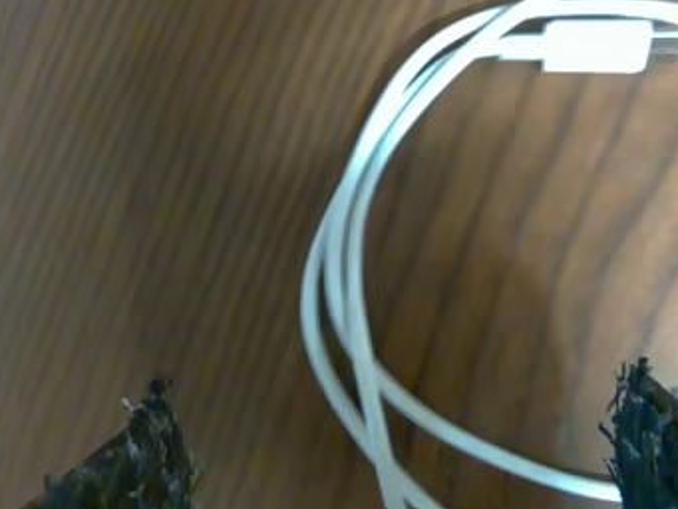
### How far apart are the spot at (384, 68) and the spot at (462, 279) in real space, point to point, in millimeters?
45 millimeters

### The spot at (335, 267) is it farther from camera than the spot at (8, 293)? Reply YES or NO.
NO

### Checking: how far is the spot at (462, 279) from my camera right now, in millimeters?
122 millimeters

### Give the depth of the spot at (384, 68) relative to the camera. Give it in millimeters.
129 millimeters

### Distance of the spot at (307, 275) from the lens, in millimeters?
128 millimeters

